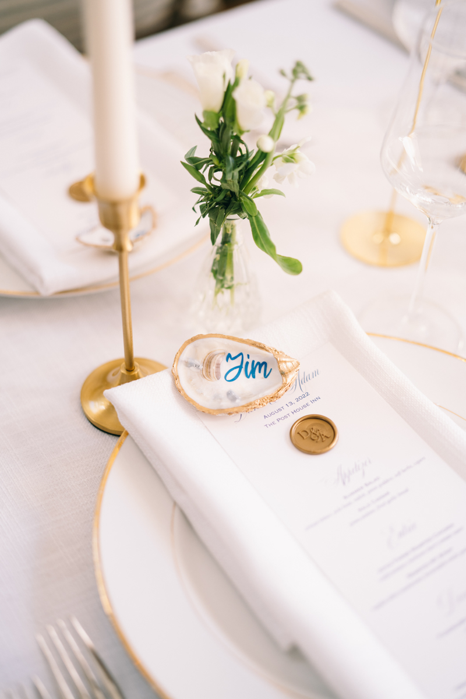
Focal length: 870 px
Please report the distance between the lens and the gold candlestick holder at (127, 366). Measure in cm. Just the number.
51
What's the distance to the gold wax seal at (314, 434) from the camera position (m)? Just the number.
0.47
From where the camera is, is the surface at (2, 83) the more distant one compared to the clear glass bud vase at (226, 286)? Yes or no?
yes
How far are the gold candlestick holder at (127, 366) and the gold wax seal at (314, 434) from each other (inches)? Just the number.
5
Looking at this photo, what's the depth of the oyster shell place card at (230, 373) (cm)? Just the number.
48
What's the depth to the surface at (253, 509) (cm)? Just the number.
44
